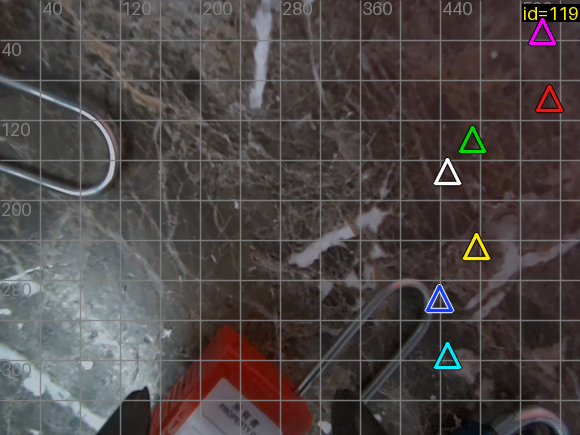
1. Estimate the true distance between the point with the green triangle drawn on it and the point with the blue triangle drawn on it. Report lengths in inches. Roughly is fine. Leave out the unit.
2
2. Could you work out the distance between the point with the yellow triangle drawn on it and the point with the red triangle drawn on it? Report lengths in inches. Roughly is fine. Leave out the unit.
2
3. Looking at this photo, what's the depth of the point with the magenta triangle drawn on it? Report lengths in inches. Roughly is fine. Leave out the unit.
5
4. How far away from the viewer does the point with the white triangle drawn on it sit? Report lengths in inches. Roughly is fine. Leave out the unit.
5
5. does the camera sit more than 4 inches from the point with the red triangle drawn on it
Yes
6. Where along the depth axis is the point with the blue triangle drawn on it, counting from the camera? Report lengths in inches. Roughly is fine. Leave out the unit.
5
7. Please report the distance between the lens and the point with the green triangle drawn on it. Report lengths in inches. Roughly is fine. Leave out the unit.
5
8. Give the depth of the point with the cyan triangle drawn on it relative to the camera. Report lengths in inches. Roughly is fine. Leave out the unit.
5
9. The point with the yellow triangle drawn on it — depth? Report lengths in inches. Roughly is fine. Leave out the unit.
5
